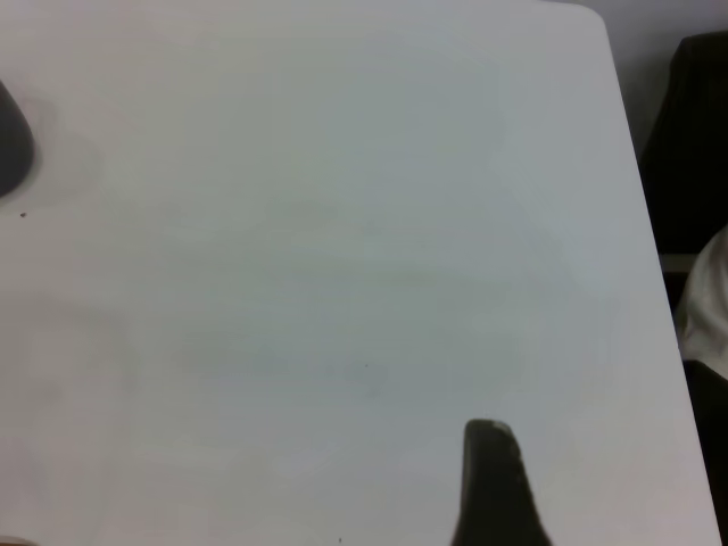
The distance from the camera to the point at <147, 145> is sixty-one centimetres.
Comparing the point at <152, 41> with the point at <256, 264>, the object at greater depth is the point at <152, 41>.
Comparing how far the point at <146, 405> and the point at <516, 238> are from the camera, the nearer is the point at <146, 405>.
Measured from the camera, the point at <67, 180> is fifty-eight centimetres away.
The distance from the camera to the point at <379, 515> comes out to forty-six centimetres.
